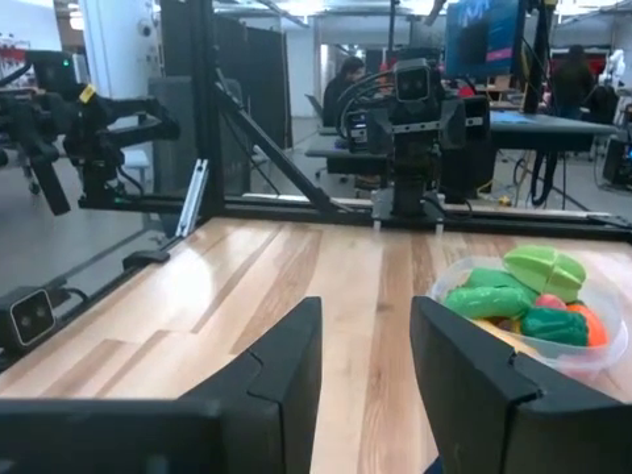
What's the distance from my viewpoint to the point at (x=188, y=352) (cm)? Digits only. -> 41.4
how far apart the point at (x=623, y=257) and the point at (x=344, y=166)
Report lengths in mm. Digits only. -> 666
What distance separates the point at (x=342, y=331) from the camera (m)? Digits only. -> 0.449
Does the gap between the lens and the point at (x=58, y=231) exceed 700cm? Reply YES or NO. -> NO
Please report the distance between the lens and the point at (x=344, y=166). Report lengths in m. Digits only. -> 1.127
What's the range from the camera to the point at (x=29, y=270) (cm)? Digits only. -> 262.2
